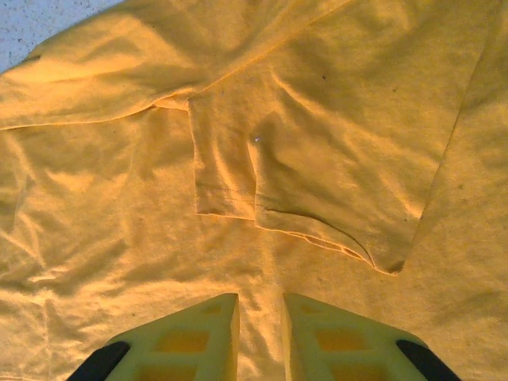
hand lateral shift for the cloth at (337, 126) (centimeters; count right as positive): +5.1
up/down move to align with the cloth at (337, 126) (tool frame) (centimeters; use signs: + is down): -2.2
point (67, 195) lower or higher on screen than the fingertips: higher
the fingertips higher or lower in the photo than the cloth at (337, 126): lower
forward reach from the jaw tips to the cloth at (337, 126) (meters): 0.131
